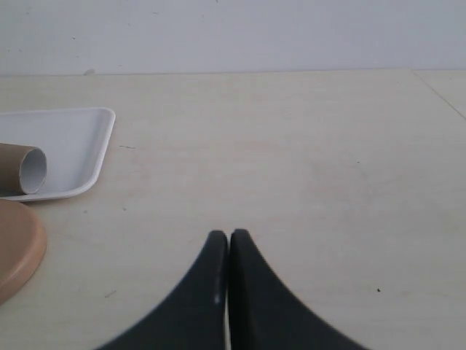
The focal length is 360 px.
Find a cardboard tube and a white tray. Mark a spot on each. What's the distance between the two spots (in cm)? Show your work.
Cardboard tube: at (23, 163), depth ≈ 39.2 cm
White tray: at (73, 136), depth ≈ 49.9 cm
Gap in the image plane ≈ 3.7 cm
Depth gap = 49.9 − 39.2 = 10.7 cm
Total distance = √(gap in the image plane² + depth gap²) = √(3.7² + 10.7²) = 11.3 cm
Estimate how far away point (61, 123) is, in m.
0.528
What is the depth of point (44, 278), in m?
0.315
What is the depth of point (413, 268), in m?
0.320
